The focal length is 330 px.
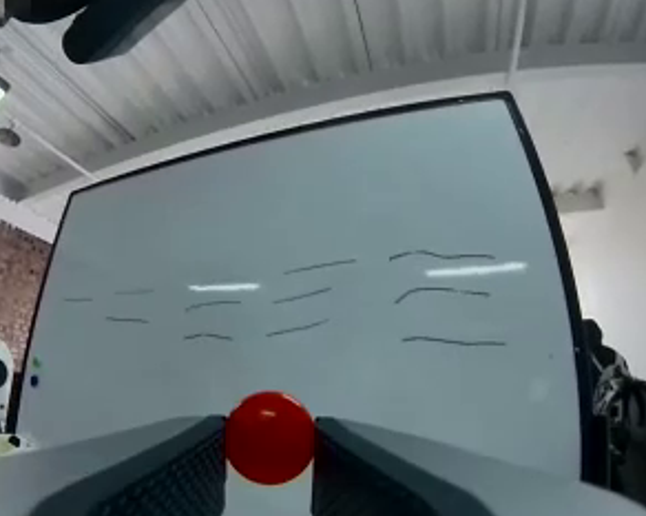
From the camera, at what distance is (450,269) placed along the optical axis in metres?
0.504

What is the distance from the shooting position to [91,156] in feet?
7.798

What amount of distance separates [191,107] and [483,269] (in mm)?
2190

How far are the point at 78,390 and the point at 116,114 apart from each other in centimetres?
215.1

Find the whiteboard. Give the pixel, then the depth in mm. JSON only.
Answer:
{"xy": [310, 293], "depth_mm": 547}

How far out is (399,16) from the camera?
1528 millimetres

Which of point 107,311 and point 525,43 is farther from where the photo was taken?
point 525,43

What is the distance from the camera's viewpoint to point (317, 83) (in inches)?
76.30

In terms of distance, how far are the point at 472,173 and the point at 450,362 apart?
31.2 cm

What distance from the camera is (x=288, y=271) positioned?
22.51 inches

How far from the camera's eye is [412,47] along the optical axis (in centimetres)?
171.3

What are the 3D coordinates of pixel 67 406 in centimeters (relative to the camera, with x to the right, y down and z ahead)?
(-56.4, 34.2, 58.5)

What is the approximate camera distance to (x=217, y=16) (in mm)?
1473

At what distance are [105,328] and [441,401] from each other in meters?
0.670

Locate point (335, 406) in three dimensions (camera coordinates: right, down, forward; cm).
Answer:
(2.1, 21.6, 46.8)

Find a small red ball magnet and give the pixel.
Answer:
[271,437]

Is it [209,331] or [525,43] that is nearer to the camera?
[209,331]

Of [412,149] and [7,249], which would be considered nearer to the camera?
[412,149]

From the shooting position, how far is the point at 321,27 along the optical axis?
1581 millimetres
